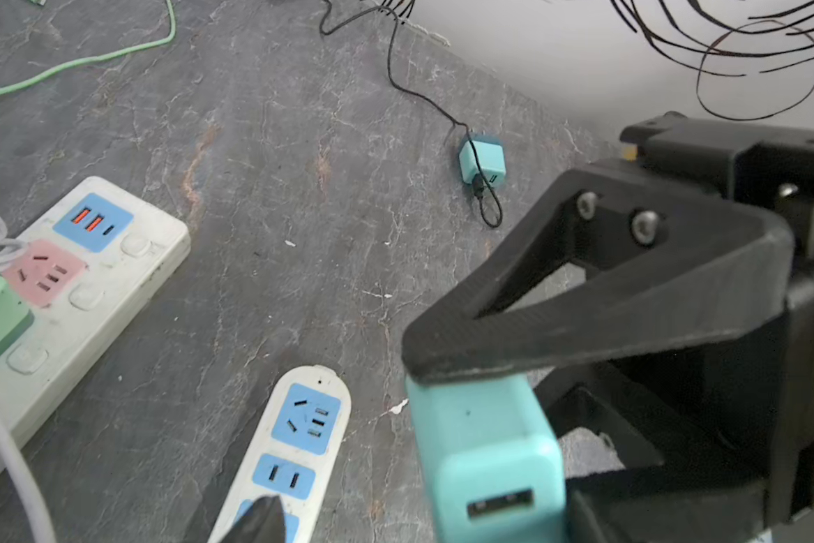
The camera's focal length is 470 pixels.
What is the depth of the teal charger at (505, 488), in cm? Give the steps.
Physical span ≈ 2.5 cm
Endpoints: (430, 503), (564, 477)
Span in pixels = √((564 − 430)² + (503 − 477)²) = 136 px
Depth = focal length × physical span ÷ span in pixels = 470 × 2.5 ÷ 136 = 8.6 cm
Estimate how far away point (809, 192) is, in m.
0.104
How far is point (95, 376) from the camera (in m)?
0.293
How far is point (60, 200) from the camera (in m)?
0.342
